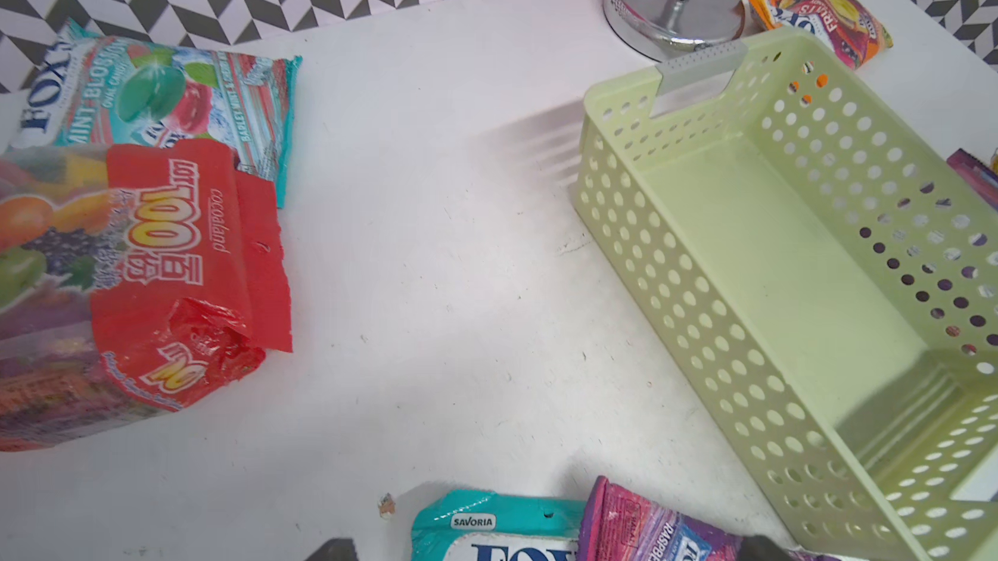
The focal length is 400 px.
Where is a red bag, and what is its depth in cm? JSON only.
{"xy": [106, 293], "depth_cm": 19.0}
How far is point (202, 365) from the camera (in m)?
0.21
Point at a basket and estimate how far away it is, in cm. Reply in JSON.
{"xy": [852, 308], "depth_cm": 31.0}
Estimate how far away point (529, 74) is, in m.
0.39
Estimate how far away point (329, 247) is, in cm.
28.3
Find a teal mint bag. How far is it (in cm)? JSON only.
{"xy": [495, 546], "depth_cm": 21.1}
